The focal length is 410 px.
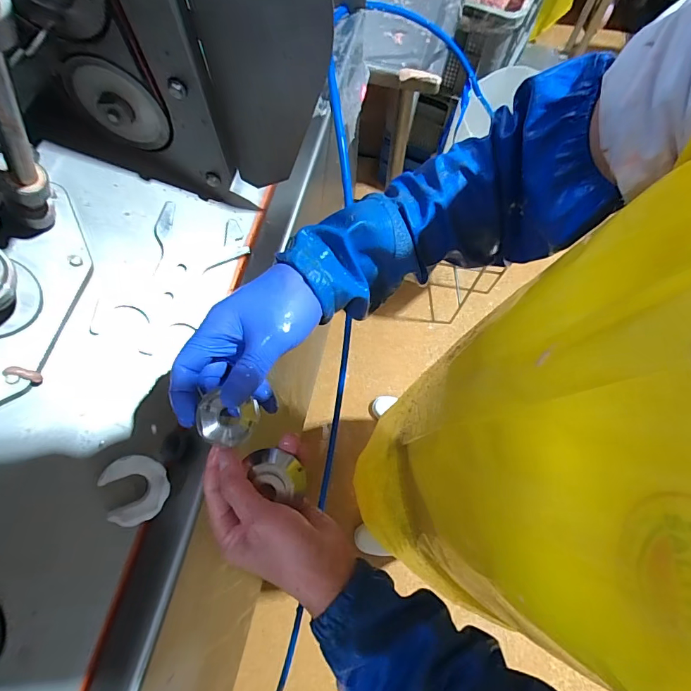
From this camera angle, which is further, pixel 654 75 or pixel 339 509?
pixel 339 509

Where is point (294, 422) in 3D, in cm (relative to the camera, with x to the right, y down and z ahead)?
(-15.8, 24.2, 126.8)

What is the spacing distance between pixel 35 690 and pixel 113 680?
64 millimetres

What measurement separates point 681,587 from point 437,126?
1.519 metres

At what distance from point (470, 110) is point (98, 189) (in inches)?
30.78

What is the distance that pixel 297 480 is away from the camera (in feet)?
1.223

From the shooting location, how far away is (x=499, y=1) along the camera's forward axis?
1.328 m

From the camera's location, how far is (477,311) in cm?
160.8

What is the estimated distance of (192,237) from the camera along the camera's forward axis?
0.517 meters

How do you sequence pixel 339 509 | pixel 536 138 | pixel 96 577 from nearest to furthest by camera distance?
pixel 536 138 < pixel 96 577 < pixel 339 509

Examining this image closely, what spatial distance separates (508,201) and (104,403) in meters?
0.454

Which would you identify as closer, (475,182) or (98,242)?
(475,182)

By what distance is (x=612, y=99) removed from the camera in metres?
0.257

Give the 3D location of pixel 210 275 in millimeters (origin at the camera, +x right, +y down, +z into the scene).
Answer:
(-173, -90, 523)

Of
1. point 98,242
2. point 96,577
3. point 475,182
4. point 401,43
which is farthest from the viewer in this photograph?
point 401,43

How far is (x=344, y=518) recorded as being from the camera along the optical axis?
4.252 feet

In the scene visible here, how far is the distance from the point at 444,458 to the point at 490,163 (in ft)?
0.845

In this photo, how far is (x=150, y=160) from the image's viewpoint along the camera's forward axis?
504 mm

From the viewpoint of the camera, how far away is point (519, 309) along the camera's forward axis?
0.298 meters

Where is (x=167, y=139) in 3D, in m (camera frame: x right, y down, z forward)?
(-0.205, -0.237, 0.468)

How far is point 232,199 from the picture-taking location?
552mm

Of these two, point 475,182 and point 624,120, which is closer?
point 624,120

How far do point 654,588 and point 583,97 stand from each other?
1.039ft
